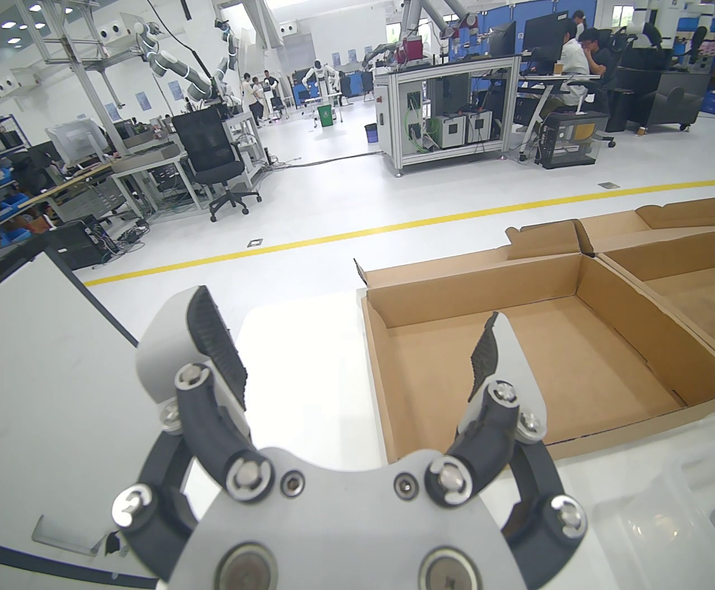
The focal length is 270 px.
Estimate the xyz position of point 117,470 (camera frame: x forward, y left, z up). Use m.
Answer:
(0.415, 0.387, -0.287)

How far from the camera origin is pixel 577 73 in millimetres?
2328

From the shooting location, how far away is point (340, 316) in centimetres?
45.5

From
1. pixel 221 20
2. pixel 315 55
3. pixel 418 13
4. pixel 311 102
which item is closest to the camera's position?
pixel 418 13

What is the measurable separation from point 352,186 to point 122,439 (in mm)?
2862

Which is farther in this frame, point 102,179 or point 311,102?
point 311,102

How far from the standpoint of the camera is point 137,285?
210.8 cm

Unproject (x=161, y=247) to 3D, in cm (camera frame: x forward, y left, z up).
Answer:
(261.6, 188.1, 51.2)

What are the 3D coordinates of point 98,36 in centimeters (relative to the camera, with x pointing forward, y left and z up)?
(281.0, 307.4, 321.4)

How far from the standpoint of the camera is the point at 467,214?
206.1cm

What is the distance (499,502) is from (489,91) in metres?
3.888

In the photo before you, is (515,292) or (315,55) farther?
(315,55)

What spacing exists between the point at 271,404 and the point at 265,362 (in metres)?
0.074

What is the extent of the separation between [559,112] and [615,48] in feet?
3.734

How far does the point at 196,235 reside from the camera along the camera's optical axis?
2.672 meters

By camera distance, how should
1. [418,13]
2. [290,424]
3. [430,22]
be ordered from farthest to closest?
[430,22] > [418,13] > [290,424]

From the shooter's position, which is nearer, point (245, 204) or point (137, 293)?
point (137, 293)

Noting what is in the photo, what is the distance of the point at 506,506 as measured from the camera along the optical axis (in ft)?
0.716

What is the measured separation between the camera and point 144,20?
250.3 cm

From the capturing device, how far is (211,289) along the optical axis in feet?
6.183

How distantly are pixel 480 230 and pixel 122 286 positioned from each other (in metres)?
2.858

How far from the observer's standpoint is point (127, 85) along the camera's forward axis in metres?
3.411

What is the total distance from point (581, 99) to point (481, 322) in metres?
3.594
